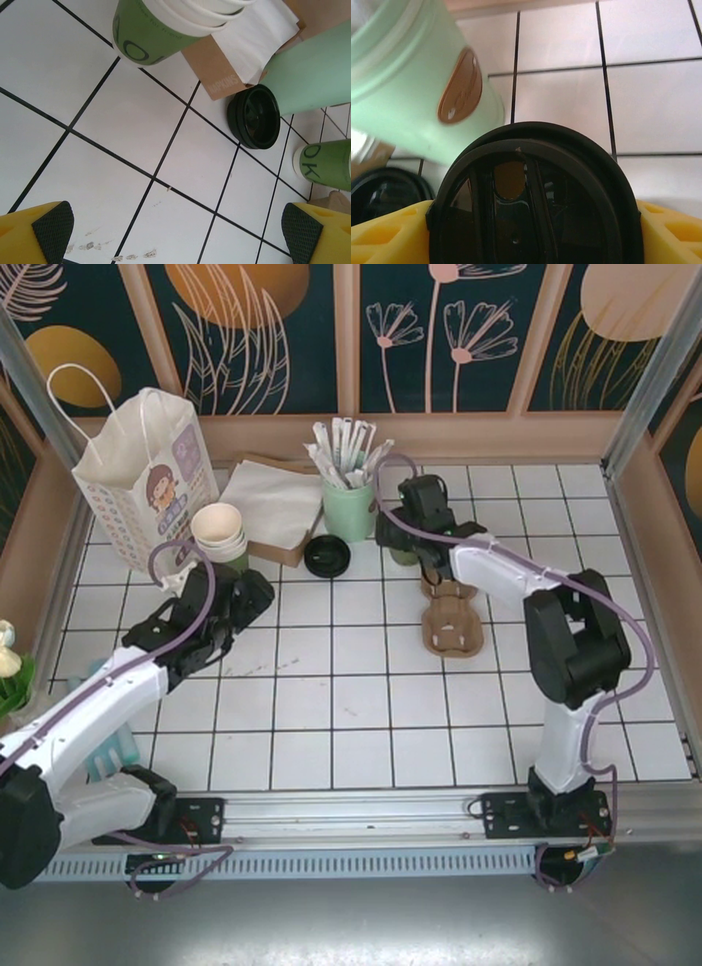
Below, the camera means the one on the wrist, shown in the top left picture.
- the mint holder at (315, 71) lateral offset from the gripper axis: Right: 0.18 m
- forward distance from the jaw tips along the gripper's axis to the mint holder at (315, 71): 0.22 m
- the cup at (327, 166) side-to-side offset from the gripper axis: Right: 0.23 m
